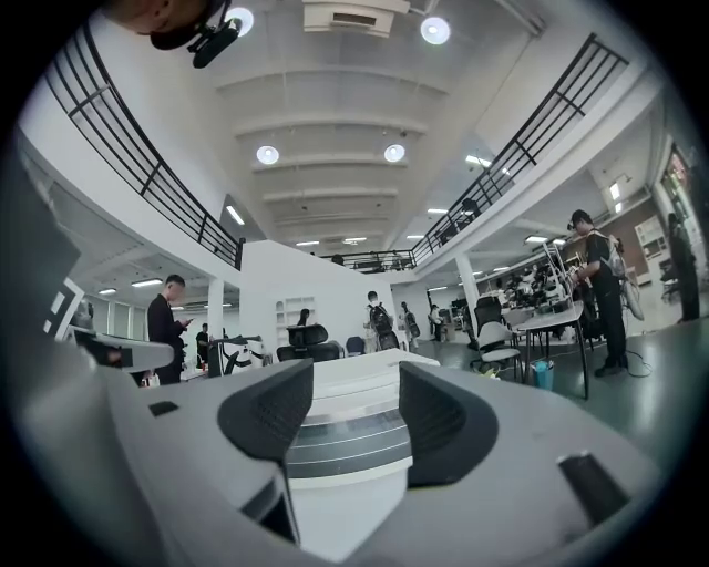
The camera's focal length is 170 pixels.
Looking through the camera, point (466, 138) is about 10.3 ft away.
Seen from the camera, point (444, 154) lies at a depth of 12.7 ft.
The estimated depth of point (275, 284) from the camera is 13.5 ft.
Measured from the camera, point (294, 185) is 19.3 ft away.
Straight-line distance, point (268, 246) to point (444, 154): 19.1 ft.
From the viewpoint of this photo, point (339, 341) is 13.0 ft away.
